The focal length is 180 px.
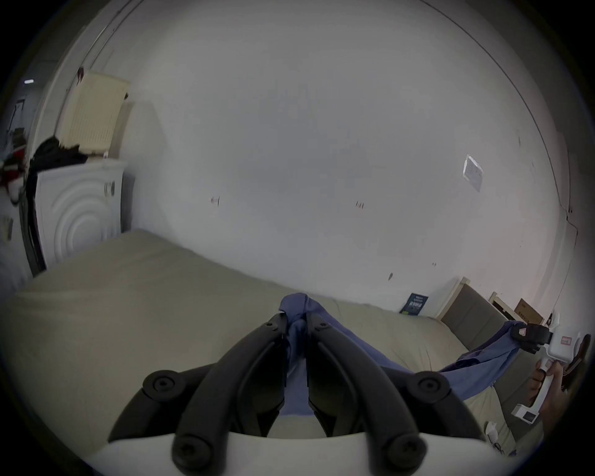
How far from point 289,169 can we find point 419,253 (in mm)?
815

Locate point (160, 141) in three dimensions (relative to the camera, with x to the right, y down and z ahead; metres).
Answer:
(-0.746, -0.528, 0.669)

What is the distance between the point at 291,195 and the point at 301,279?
41.1 cm

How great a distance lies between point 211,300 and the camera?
1.768 ft

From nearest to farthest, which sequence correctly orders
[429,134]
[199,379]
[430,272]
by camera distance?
1. [199,379]
2. [429,134]
3. [430,272]

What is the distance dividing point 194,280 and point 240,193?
42.4 cm

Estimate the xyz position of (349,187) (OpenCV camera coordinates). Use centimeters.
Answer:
(22.9, -22.5, 73.7)

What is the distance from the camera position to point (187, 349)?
0.33m

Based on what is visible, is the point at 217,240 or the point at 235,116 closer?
the point at 235,116

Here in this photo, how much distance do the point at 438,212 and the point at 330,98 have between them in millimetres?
800

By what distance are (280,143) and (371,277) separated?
791 millimetres

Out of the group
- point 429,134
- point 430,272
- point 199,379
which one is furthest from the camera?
point 430,272

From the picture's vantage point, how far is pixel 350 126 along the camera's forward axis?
0.65 meters

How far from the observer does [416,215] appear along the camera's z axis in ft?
2.51

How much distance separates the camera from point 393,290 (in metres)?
0.89

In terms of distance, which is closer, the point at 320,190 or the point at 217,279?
the point at 217,279

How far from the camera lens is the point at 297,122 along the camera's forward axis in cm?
65.7

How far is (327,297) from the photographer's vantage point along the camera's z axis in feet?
2.93

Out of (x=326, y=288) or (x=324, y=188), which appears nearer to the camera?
(x=324, y=188)

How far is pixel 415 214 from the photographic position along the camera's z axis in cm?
76.2

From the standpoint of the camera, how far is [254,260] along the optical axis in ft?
2.76

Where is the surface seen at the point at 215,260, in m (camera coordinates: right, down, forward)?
(-0.423, 0.111, 0.844)

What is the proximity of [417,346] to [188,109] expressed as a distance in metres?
1.61
